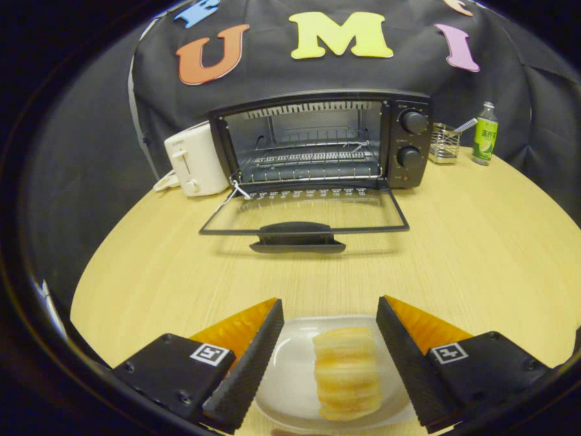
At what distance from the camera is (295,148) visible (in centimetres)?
44.3

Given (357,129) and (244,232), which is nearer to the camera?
(244,232)

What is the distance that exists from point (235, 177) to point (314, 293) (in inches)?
9.05

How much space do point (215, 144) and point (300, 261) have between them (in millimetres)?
215

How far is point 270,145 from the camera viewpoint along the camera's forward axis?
1.446 ft

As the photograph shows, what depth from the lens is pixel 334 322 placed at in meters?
0.147

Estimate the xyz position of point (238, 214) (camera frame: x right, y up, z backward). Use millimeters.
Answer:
(-82, 7, -324)

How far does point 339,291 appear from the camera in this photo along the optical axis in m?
0.180

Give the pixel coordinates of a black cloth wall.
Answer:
[559,114]

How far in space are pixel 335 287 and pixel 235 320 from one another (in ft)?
0.355

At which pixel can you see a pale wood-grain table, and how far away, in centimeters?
[481,242], 17.5 centimeters

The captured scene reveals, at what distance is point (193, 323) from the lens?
17.6 centimetres

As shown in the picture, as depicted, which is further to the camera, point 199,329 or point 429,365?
point 199,329

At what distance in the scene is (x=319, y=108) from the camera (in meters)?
0.218

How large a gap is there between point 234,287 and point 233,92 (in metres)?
0.662

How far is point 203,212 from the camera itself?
13.90 inches

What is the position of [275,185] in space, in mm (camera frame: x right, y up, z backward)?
(-24, 56, -321)

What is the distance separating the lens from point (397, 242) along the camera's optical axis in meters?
0.213

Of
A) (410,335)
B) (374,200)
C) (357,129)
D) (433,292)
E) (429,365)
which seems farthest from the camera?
(357,129)
